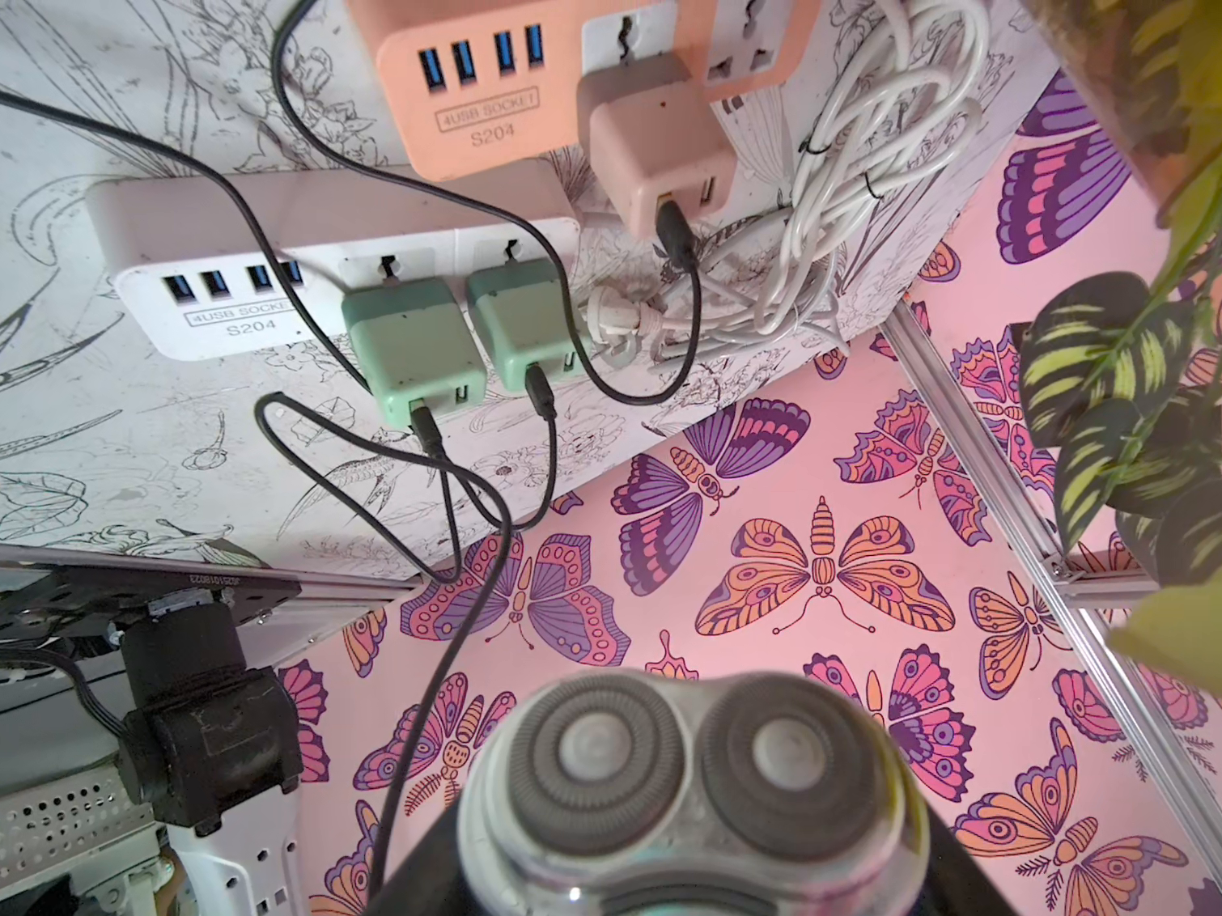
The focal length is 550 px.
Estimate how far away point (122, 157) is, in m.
0.166
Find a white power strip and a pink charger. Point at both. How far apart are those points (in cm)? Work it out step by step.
White power strip: at (320, 242), depth ≈ 18.9 cm
Pink charger: at (657, 141), depth ≈ 17.8 cm
Offset in the image plane ≈ 12.0 cm
Depth offset = 18.9 - 17.8 = 1.1 cm
Total distance = sqrt(offset in the image plane^2 + depth offset^2) = sqrt(12.0^2 + 1.1^2) = 12.1 cm
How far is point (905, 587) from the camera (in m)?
0.710
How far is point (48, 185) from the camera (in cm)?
16.2
